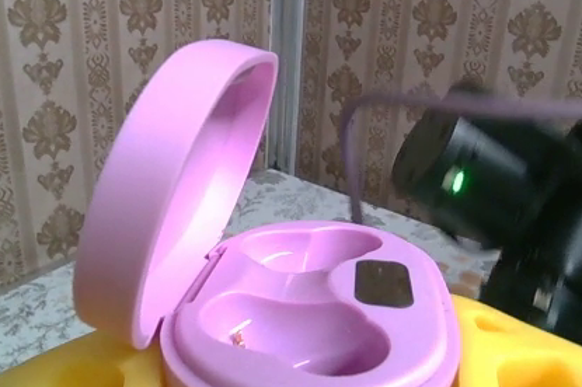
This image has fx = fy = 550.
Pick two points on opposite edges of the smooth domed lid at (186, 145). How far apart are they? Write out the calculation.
Actual size ≈ 3.8 cm
Endpoints: (107, 332), (230, 43)
Size in pixels = √((230 − 107)² + (332 − 43)²) = 314 px
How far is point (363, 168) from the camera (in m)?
0.93
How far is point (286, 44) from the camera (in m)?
0.94
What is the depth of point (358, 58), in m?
0.89
